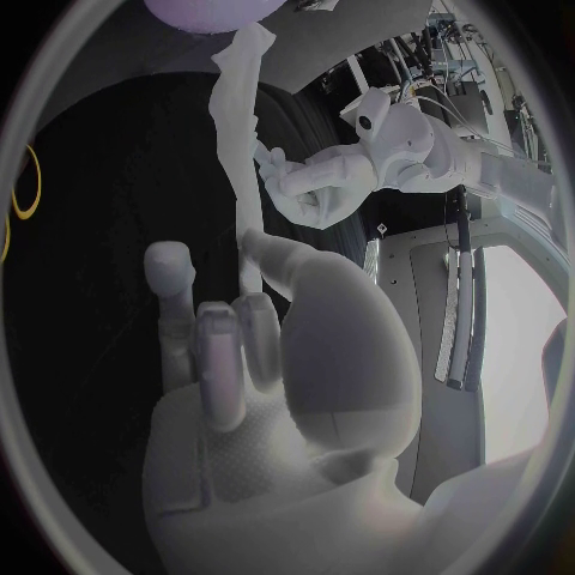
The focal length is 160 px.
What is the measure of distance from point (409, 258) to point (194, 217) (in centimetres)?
245.8

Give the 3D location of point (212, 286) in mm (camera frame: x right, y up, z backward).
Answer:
(-263, 0, -571)

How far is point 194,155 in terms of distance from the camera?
1.619ft

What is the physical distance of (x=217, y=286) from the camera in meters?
0.586

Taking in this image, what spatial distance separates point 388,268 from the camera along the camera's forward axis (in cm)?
197.0

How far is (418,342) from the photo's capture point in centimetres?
116.9

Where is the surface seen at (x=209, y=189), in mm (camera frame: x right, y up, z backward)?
(-290, 305, -552)

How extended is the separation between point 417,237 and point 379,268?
2.620 ft

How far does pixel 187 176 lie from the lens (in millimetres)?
481

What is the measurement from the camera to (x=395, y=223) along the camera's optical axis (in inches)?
86.69

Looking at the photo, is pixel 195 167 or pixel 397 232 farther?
pixel 397 232

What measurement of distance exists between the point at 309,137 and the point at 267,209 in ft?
3.363

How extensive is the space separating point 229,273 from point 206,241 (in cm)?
13.8

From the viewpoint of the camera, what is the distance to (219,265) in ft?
1.962

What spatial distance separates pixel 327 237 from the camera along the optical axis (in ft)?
4.723

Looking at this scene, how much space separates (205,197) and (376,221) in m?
2.669

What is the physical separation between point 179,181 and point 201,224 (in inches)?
6.15

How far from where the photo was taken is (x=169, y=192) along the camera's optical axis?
1.423 ft

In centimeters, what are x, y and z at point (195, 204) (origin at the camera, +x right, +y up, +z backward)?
(-32.0, 24.4, -51.4)
